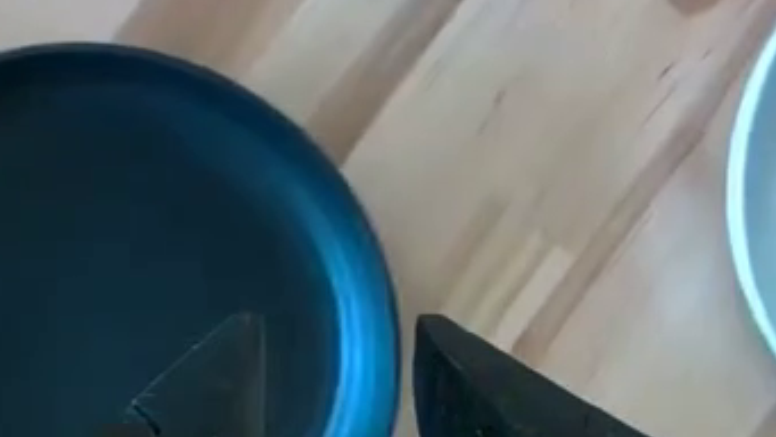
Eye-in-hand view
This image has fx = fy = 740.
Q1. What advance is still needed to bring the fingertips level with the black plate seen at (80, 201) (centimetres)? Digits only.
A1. 13.5

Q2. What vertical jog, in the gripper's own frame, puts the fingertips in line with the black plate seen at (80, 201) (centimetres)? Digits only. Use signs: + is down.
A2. 2.2

